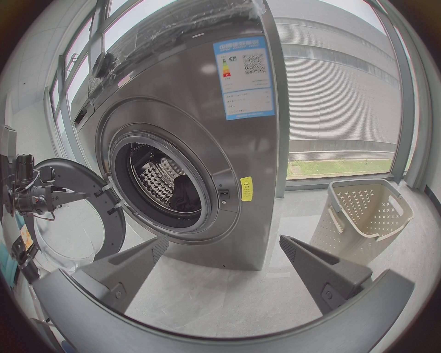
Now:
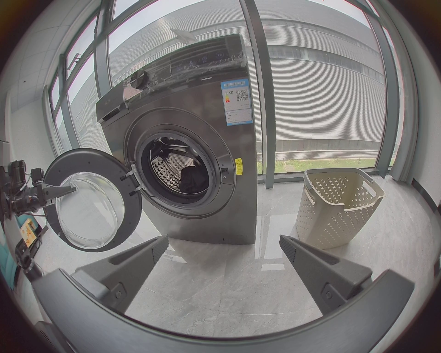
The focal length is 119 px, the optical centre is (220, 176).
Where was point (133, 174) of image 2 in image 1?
[111, 188]
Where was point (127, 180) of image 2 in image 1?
[103, 196]
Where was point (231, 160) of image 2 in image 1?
[234, 177]
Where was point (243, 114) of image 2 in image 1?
[257, 98]
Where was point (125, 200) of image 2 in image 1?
[104, 219]
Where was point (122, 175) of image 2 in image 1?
[97, 190]
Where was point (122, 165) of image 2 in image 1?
[97, 178]
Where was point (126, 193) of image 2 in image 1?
[104, 211]
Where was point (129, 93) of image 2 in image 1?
[92, 86]
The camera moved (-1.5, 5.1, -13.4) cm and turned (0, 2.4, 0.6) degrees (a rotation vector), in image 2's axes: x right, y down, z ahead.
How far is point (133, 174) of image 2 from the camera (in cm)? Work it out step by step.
Same point in image 1: (111, 188)
Lens distortion: too large to triangulate
Depth ~ 42.8 cm
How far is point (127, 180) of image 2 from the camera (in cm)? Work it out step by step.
Same point in image 1: (103, 196)
Lens distortion: too large to triangulate
Depth ~ 39.9 cm
